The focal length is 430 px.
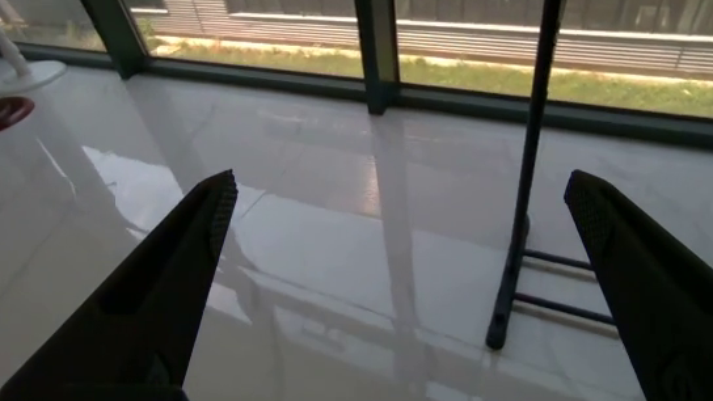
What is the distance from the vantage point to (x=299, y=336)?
0.944 m

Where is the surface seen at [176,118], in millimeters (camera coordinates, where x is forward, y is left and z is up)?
(1794, 754, 343)

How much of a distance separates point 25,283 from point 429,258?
3.715 feet

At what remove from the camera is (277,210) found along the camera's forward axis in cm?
131.0

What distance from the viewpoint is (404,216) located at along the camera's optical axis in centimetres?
121.6

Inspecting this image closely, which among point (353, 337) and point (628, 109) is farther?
point (628, 109)

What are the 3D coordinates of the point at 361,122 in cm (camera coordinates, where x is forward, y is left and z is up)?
(159.1, -1.8, 29.0)

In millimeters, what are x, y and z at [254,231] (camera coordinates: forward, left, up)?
(1256, 296, -90)

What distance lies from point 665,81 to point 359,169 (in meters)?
0.949

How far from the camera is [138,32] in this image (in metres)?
2.077

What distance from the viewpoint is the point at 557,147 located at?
1347mm

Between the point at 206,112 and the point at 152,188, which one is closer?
the point at 152,188

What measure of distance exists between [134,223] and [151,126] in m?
0.623

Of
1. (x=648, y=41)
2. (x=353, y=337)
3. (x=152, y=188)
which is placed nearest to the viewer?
(x=353, y=337)

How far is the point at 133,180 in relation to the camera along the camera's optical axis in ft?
4.905

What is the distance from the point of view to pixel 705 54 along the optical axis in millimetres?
1136

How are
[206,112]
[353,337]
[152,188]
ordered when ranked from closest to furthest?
[353,337] → [152,188] → [206,112]

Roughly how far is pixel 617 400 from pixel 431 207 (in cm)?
62.7

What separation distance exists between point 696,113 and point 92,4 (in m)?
2.381

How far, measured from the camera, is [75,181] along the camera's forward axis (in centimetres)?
153.2

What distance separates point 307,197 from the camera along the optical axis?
1340mm

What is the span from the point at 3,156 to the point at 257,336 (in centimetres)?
151.5
